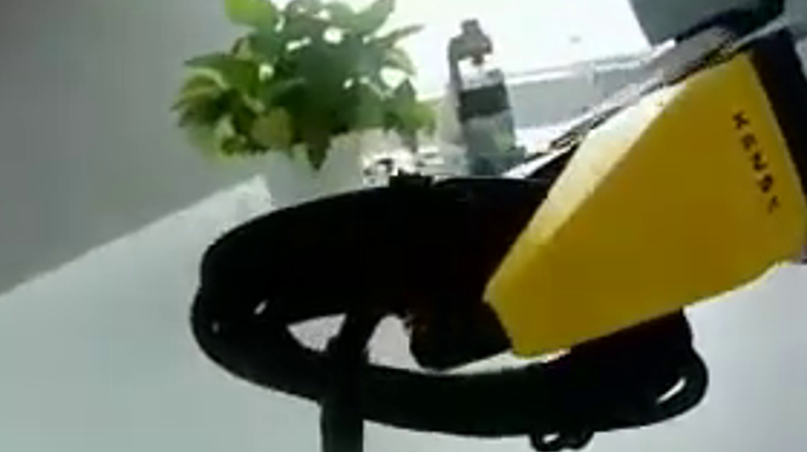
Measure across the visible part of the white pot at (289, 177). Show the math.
True size ≈ 13.8 cm
Opposite edges: (265, 184), (360, 160)
Size in pixels = √((360 - 265)² + (184 - 160)²) = 98 px
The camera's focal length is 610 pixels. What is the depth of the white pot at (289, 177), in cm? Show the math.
Depth = focal length × true size / size in pixels = 610 × 13.8 / 98 = 85.9 cm
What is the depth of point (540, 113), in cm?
205.1
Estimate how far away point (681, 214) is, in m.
0.074
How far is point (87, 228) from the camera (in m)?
2.558
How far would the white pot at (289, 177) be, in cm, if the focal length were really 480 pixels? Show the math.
Depth = focal length × true size / size in pixels = 480 × 13.8 / 98 = 67.6 cm
